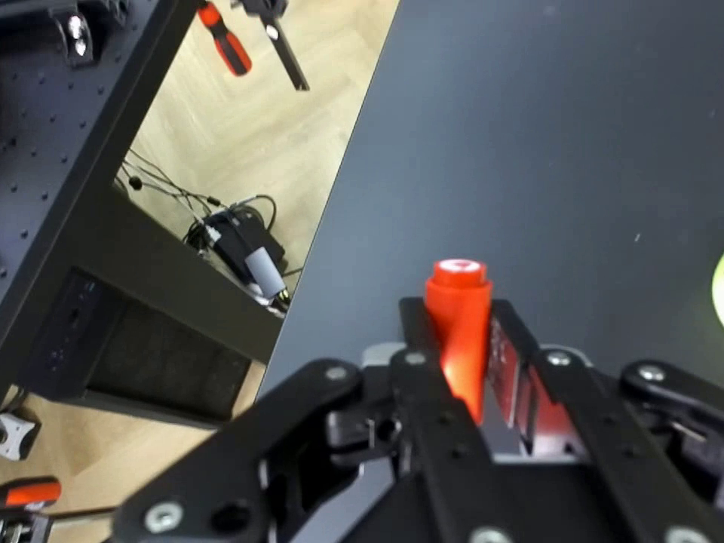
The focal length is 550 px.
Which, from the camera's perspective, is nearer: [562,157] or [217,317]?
[562,157]

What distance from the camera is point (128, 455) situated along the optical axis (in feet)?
4.222

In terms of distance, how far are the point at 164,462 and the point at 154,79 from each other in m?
1.043

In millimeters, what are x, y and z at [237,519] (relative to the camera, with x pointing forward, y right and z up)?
(84, -19, -38)

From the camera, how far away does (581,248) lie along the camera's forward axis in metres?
0.355

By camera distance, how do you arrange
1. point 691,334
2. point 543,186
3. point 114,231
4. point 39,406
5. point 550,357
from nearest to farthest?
1. point 550,357
2. point 691,334
3. point 543,186
4. point 114,231
5. point 39,406

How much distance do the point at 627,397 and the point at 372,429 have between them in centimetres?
5.5

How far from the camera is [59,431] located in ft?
4.429

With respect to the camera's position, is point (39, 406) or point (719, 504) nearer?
point (719, 504)

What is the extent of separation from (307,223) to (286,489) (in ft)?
3.949

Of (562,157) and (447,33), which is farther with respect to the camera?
(447,33)

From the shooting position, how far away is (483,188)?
0.384m

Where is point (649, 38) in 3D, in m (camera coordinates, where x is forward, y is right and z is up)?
(0.396, 0.205, 0.166)

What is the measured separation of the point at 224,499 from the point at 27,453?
1.544 m

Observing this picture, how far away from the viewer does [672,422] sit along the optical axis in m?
0.114

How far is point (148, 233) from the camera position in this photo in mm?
576

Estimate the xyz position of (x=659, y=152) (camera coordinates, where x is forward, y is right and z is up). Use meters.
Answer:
(0.365, 0.195, 0.078)

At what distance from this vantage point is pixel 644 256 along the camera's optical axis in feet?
1.130

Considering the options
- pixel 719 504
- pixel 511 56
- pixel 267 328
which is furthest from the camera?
pixel 267 328

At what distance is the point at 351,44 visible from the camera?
1.434 meters

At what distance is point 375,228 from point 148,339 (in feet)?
1.955

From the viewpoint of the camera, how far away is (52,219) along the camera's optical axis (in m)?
0.395

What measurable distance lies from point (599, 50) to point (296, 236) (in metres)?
0.944
